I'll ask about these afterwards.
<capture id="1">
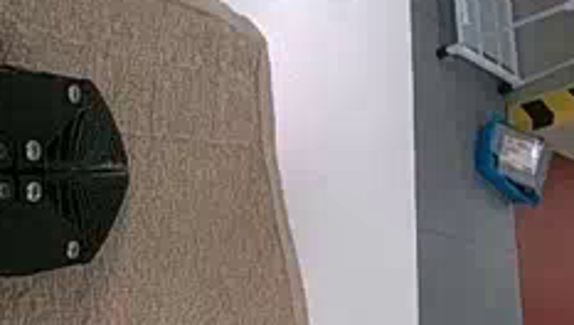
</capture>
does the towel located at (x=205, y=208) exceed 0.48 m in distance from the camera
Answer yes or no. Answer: no
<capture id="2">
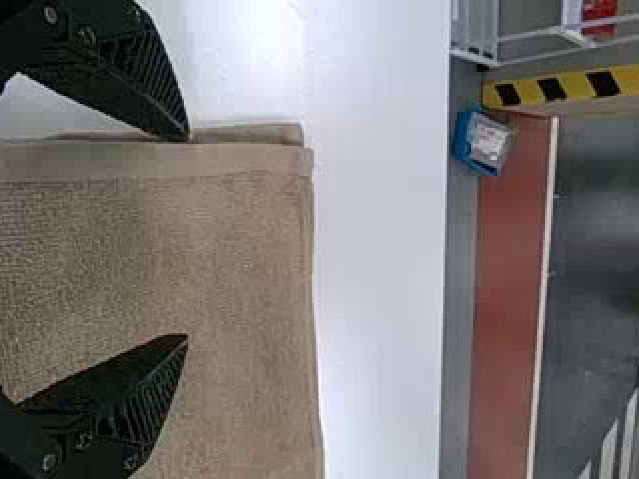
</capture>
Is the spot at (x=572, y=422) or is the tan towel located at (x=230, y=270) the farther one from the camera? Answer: the spot at (x=572, y=422)
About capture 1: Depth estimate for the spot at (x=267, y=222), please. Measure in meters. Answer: ~0.277 m
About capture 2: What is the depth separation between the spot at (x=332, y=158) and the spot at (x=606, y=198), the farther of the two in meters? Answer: ~3.046 m
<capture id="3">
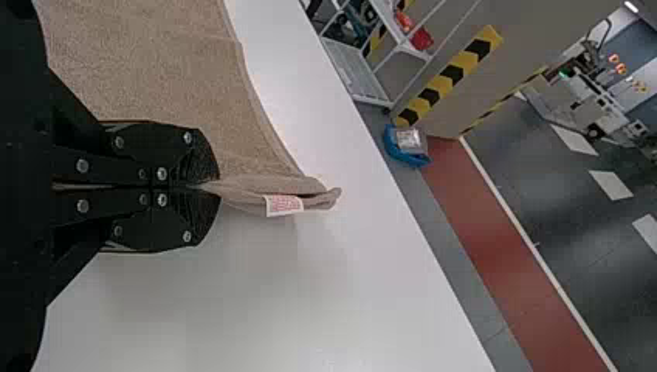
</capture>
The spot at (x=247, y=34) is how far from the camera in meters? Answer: ~0.397 m
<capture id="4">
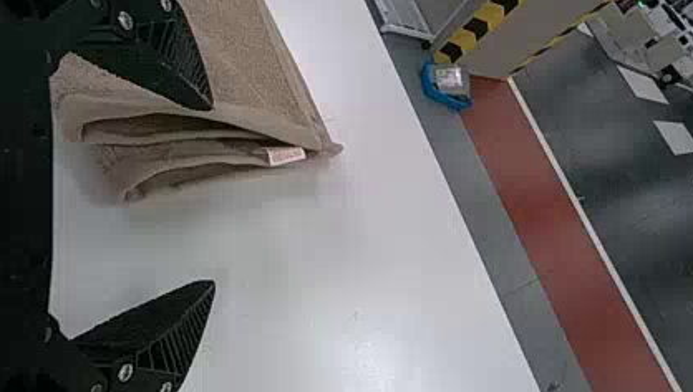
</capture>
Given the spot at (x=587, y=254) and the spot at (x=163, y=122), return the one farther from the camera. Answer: the spot at (x=587, y=254)
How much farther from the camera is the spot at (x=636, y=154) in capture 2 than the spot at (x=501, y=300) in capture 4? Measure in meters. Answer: 2.242 m
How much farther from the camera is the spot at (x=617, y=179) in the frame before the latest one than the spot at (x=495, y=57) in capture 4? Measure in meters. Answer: 4.019 m
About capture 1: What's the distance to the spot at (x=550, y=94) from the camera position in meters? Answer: ~1.929 m
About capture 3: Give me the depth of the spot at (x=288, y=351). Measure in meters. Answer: ~0.222 m
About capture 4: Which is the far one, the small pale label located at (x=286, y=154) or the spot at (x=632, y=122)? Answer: the spot at (x=632, y=122)
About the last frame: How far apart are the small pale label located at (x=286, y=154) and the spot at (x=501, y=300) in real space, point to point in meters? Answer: ~1.607 m
